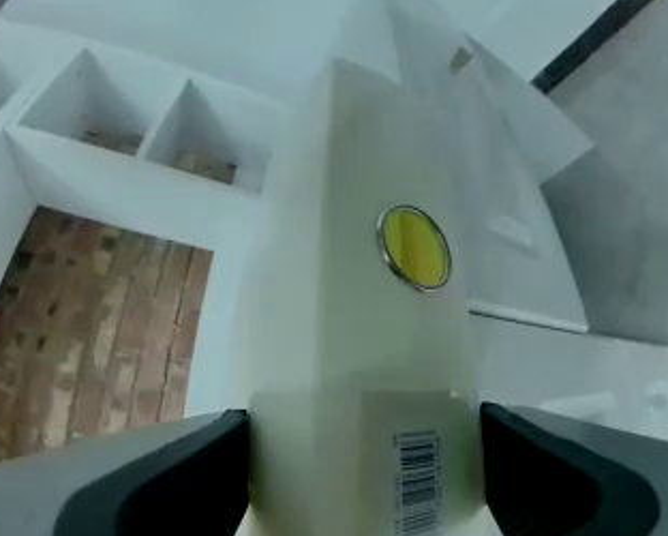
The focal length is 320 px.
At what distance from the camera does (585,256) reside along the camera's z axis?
2.419 feet

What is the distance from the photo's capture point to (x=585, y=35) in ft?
2.306

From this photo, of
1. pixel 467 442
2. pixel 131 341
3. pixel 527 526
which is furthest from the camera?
pixel 131 341

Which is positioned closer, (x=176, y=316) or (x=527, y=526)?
(x=527, y=526)

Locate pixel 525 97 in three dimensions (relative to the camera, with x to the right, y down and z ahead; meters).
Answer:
(0.439, -0.392, 0.617)

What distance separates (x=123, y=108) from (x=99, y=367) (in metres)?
0.586

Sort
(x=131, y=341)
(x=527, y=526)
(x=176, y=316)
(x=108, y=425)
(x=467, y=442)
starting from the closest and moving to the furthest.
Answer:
(x=527, y=526), (x=467, y=442), (x=108, y=425), (x=131, y=341), (x=176, y=316)

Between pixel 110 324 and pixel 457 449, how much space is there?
0.732m

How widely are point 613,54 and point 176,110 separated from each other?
1253mm

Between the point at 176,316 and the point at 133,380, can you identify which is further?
the point at 176,316

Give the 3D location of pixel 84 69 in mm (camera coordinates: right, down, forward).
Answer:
(-544, -416, 534)

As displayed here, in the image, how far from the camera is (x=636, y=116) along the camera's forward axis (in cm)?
63.5

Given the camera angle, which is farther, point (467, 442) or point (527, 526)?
point (467, 442)

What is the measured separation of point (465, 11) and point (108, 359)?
3.966ft

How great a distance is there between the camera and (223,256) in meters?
0.711

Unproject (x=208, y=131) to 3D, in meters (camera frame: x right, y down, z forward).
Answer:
(-0.308, -0.328, 0.726)

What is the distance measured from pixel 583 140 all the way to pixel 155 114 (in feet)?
3.647

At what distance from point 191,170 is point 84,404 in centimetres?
58.3

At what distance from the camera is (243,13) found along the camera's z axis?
69.2 cm

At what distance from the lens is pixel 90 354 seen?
575mm

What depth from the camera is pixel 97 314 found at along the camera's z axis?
0.611 meters

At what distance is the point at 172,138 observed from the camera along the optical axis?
62.2 cm

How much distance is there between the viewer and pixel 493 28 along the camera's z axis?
0.722 m
